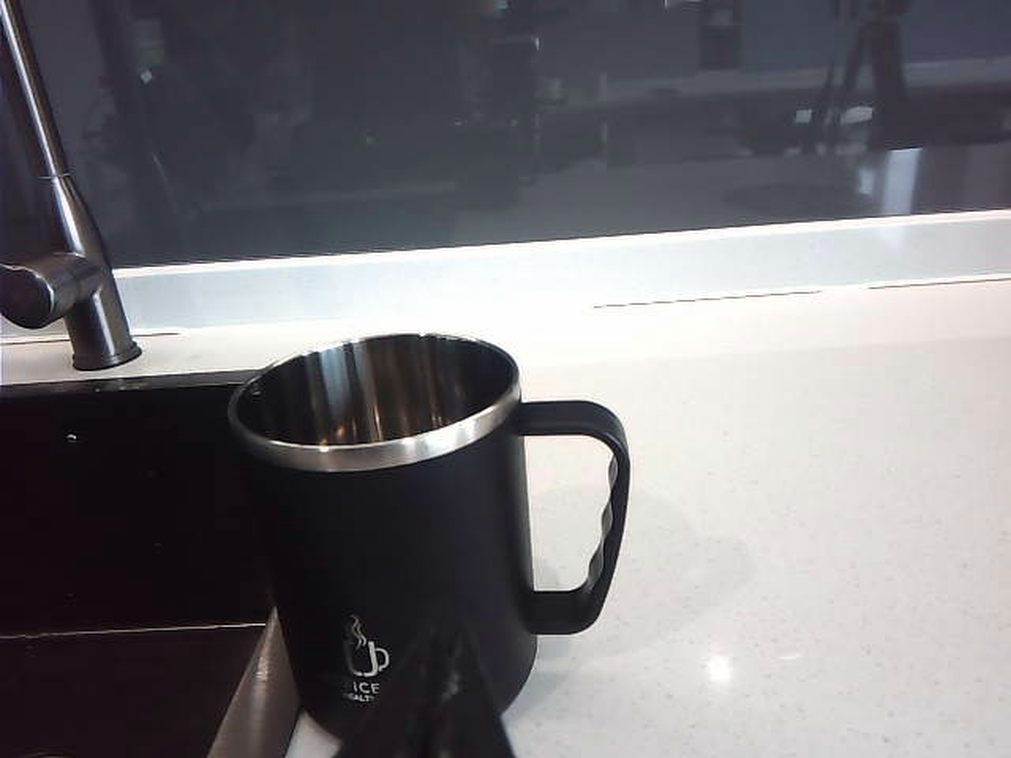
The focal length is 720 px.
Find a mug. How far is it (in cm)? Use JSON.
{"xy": [394, 521], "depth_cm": 18.7}
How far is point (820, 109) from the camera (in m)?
0.563
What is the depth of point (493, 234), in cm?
60.3
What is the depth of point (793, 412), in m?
0.411
